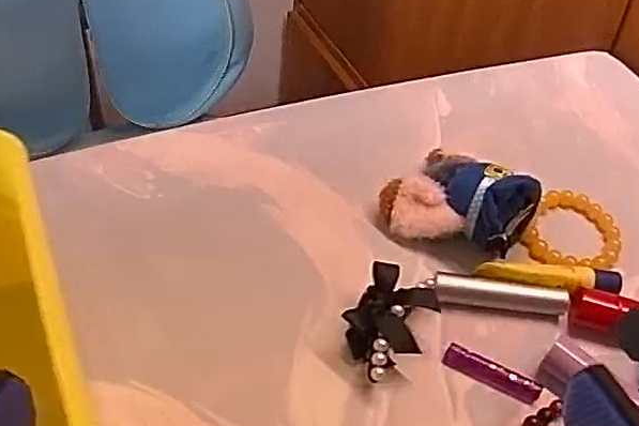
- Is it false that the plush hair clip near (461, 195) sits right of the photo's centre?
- No
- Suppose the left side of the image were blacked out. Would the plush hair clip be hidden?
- No
